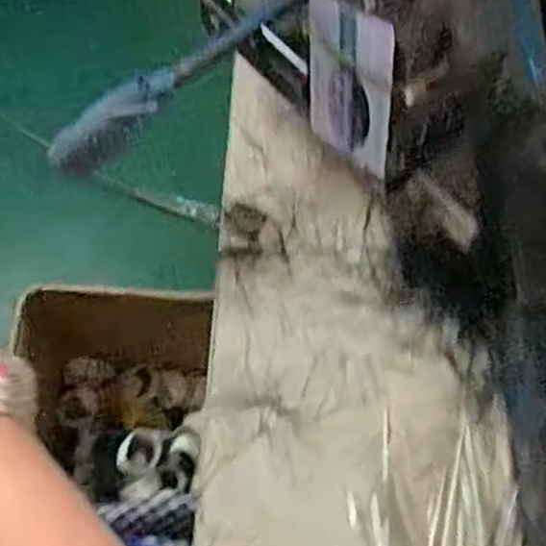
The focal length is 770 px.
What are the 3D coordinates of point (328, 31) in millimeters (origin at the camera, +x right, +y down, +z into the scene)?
(26, -114, 360)

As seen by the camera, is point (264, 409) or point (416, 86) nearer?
point (416, 86)

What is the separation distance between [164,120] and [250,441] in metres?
0.875

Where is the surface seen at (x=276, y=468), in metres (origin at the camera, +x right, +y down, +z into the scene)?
(0.002, 0.101, 0.400)

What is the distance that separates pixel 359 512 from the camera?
38.7cm

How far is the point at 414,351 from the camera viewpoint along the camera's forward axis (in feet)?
1.419

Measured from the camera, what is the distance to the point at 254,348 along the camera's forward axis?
0.431 m

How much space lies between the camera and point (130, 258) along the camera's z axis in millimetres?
1314

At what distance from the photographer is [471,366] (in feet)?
1.398

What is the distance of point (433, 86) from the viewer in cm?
35.8

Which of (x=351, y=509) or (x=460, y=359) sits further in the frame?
(x=460, y=359)

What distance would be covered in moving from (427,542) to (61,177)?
1061mm

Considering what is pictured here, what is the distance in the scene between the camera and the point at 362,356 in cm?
43.1

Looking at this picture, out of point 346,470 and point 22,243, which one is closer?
point 346,470

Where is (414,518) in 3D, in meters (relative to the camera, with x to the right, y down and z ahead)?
(0.070, 0.122, 0.386)

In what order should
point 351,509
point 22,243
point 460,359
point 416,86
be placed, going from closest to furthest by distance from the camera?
point 416,86 → point 351,509 → point 460,359 → point 22,243

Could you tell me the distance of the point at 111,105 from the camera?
401 mm

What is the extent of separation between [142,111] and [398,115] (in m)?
0.135

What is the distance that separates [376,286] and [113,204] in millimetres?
909

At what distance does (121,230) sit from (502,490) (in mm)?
995

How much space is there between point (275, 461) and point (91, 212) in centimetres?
96.8

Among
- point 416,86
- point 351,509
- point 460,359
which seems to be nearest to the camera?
point 416,86

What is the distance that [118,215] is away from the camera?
1.294 metres
